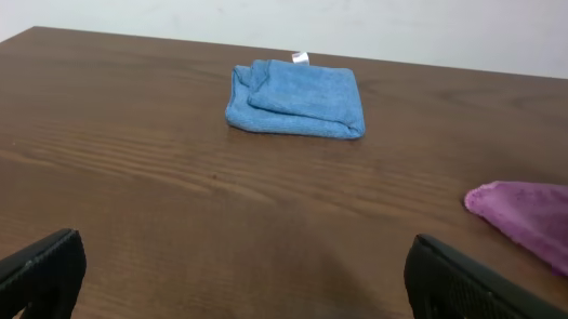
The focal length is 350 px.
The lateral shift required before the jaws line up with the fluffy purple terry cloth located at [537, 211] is 26 centimeters right.
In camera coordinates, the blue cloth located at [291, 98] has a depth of 42 centimeters.
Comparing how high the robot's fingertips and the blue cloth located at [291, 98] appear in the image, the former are lower.
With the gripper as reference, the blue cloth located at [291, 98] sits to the right.
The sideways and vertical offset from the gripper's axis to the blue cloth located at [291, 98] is 6 centimeters right and 8 centimeters down.
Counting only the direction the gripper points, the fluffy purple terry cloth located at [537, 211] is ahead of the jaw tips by 17 centimeters.
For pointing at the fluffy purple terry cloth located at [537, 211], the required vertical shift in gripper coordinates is down.
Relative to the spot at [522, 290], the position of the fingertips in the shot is higher.
